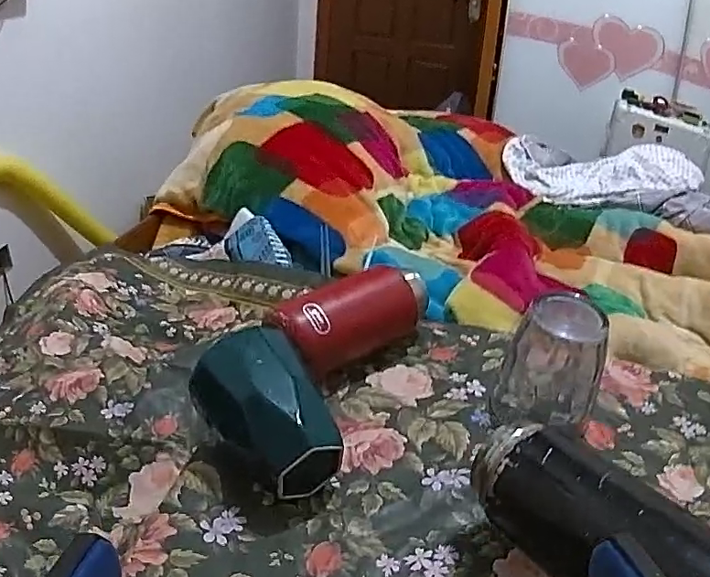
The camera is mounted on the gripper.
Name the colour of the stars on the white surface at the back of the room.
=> The shapes there are hearts rather than stars, and they are pink.
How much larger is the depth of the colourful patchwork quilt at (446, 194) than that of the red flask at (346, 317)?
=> 59.2 cm
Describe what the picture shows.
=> A red flask, a dark green faceted cup, a clear glass and a black cylindrical container sit on a floral cloth, with a colourful patchwork blanket, a brown door and a white surface decorated with pink hearts behind them.
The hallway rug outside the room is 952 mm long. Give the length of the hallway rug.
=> 952 mm
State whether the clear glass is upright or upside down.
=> The clear glass is upside down.
